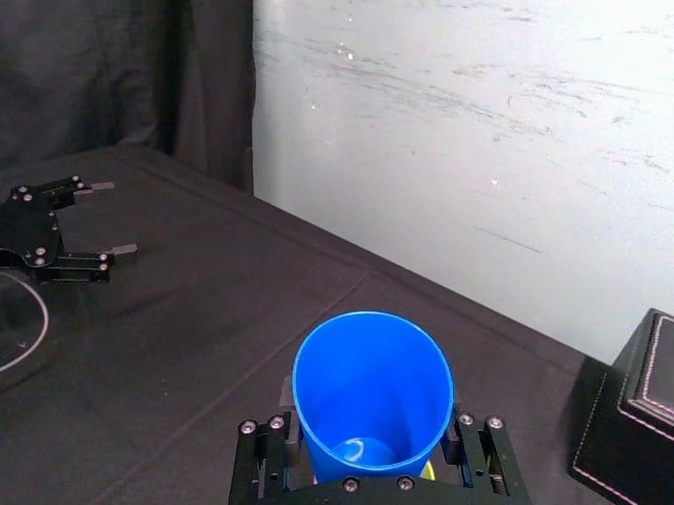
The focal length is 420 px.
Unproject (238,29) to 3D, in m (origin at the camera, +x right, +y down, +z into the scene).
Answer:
(-0.180, -0.403, 0.722)

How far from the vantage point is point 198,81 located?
30.59 inches

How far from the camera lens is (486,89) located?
0.62 m

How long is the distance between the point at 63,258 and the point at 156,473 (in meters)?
0.18

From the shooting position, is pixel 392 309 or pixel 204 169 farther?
pixel 204 169

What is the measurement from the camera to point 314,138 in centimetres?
87.6

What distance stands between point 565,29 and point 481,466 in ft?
1.93

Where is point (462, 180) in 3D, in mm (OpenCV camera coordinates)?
(206, -134, 703)

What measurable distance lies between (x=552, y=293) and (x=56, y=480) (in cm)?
68.2

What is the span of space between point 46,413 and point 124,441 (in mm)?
73

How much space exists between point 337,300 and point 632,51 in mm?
467

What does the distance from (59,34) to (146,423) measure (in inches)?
25.11

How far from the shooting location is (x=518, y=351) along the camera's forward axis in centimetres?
42.4

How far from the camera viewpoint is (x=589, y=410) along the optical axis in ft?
1.23

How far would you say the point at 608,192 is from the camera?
0.57m

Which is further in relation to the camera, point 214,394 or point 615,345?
point 615,345

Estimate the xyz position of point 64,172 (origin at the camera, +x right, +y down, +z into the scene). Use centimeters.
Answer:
(-45.2, -14.3, 67.2)

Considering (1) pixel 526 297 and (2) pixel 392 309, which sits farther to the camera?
(1) pixel 526 297

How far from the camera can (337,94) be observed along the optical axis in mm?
796

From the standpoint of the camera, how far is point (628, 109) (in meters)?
0.52

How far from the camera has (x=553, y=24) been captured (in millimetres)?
538

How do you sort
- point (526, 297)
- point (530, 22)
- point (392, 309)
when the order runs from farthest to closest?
point (526, 297), point (530, 22), point (392, 309)

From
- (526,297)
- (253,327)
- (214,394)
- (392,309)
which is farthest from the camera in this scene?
(526,297)
